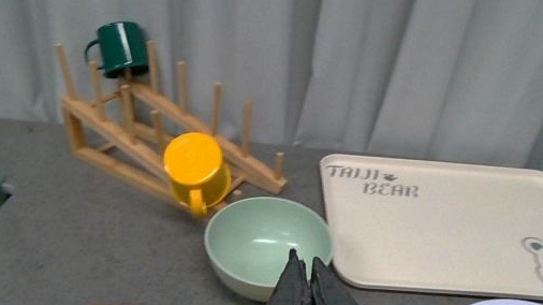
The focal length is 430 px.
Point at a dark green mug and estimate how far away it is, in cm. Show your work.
Location: (120, 40)
Edges: (112, 23), (118, 75)
Size in pixels = √((118 - 112)² + (75 - 23)²) = 52 px
Real size ≈ 7.6 cm
Depth = focal length · real size / size in pixels = 430 · 7.6 / 52 = 62.8 cm
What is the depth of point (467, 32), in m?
0.61
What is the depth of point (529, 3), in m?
0.57
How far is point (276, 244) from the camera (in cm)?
50.7
